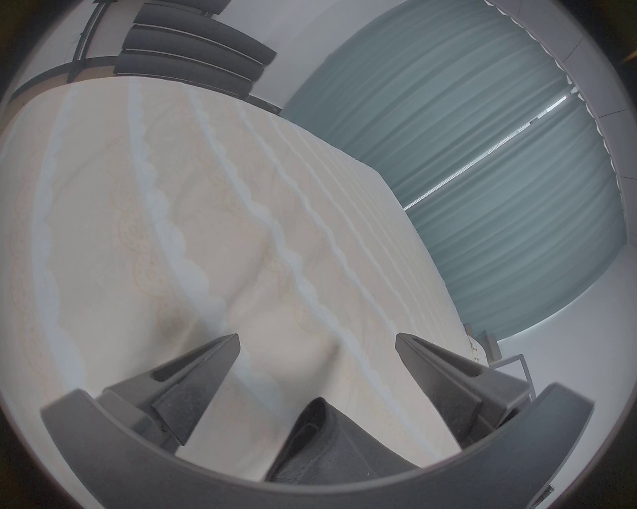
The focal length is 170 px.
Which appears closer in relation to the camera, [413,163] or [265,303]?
[265,303]

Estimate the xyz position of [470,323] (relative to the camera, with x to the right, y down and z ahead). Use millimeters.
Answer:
(1456, 659, 1239)

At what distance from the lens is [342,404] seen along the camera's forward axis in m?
0.11

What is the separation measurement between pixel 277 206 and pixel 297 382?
153 millimetres

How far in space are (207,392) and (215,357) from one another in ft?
0.06

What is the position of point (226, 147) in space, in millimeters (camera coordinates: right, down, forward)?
(-99, -116, 154)

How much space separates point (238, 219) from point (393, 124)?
1553 mm

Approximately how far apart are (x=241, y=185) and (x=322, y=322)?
14.4 cm

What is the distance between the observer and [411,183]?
1.19 metres

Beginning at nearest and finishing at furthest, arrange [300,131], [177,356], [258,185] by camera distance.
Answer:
[177,356], [258,185], [300,131]

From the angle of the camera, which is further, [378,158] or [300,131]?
[378,158]

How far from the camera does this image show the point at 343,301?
0.17 metres

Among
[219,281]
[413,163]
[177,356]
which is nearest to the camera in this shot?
[177,356]

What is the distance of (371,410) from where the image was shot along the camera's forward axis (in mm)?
122

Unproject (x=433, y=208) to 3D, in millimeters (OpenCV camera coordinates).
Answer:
(894, -362, 1169)

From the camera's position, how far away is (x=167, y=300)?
69mm

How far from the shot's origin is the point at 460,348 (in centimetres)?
57.3

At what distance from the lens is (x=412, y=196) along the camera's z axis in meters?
1.22

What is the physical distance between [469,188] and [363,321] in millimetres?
1465

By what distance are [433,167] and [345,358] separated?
4.832 ft

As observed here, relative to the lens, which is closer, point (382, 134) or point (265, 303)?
point (265, 303)

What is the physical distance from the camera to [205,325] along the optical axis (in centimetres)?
7.7

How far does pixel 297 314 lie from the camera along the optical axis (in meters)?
0.12
